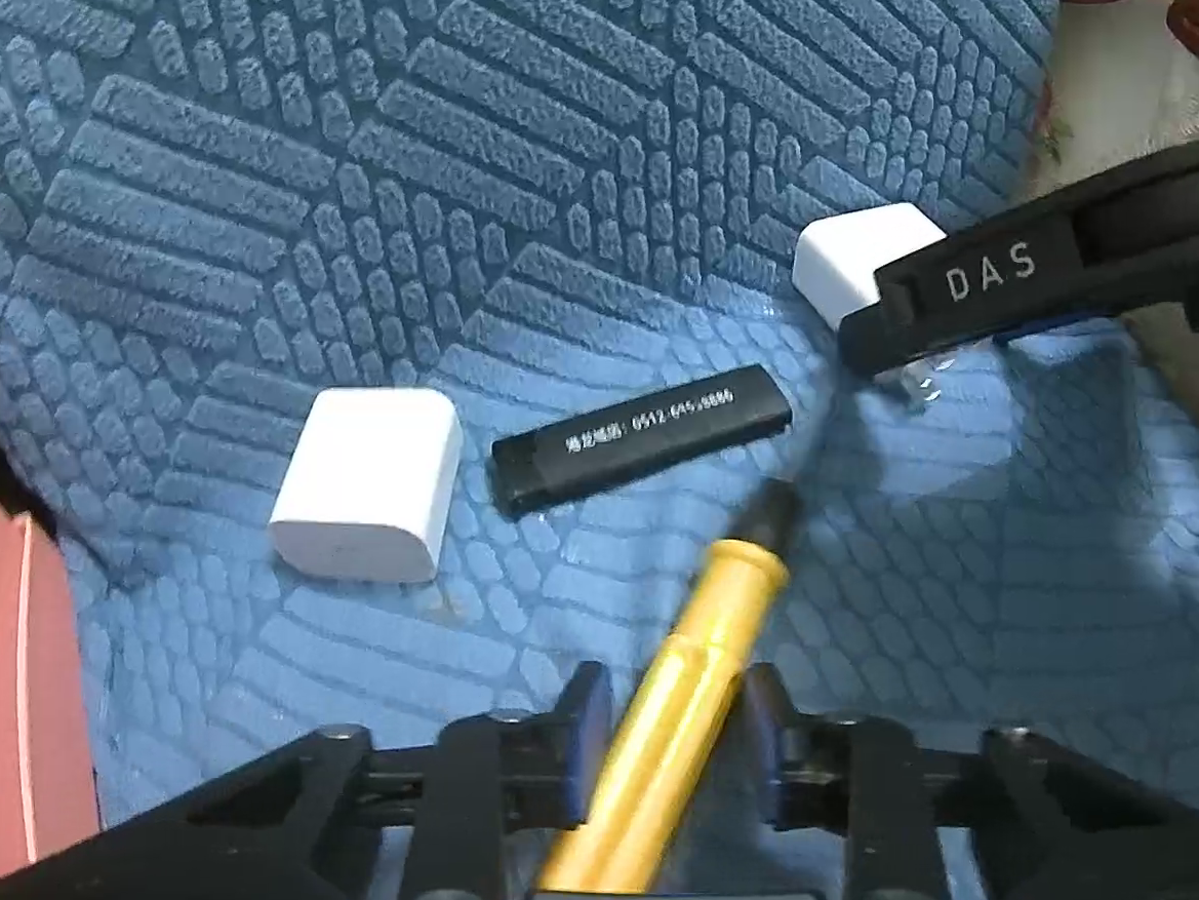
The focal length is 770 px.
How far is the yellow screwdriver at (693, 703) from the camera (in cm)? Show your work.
Real size ≈ 1.9 cm
Edge pixels: (643, 676), (725, 720)
Apparent size = sqrt((725 - 643)^2 + (720 - 676)^2) = 93 px
Distance from the camera = focal length * real size / apparent size = 770 * 1.9 / 93 = 15.7 cm
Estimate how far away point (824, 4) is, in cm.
18.1
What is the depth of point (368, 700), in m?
0.169
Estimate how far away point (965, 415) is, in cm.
22.5
